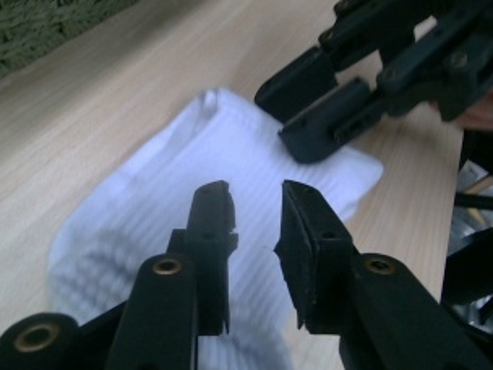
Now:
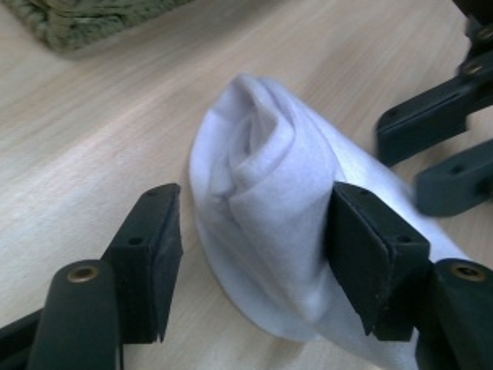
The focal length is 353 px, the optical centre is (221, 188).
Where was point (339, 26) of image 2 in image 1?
[256, 25]
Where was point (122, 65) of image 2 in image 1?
[14, 106]
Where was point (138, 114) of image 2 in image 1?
[33, 150]
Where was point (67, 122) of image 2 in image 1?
out of view
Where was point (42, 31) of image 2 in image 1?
out of view
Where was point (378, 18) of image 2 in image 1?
[301, 9]
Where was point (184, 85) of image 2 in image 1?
[81, 114]
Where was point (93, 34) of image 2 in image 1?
out of view
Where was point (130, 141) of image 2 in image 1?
[25, 179]
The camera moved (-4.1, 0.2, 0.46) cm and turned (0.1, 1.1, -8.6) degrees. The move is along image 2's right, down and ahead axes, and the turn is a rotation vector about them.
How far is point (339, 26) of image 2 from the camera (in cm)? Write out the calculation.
Same point in image 1: (256, 25)
Lens distortion: small
Corrected for the turn = (256, 25) rotated by (-0.1, -1.1, 8.6) degrees = (273, 33)
Parallax in x = 273 − 339 = -66 px
Pixels from centre = 273 − 221 = 52 px
Depth = (focal length × move right − pixels from centre × move ahead) ÷ parallax = (353 × (-4.1) − 52 × 0.46) ÷ (-66) = (-1447.3 − 23.92) ÷ (-66) = -1471.22 ÷ (-66) = 22.3 cm
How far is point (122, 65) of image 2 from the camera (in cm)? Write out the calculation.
Same point in image 1: (14, 106)
Lens distortion: small
Corrected for the turn = (14, 106) rotated by (-0.1, -1.1, 8.6) degrees = (20, 75)
Parallax in x = 20 − 122 = -102 px
Pixels from centre = 20 − 221 = -201 px
Depth = (focal length × move right − pixels from centre × move ahead) ÷ parallax = (353 × (-4.1) − (-201) × 0.46) ÷ (-102) = (-1447.3 − (-92.46)) ÷ (-102) = -1354.84 ÷ (-102) = 13.3 cm
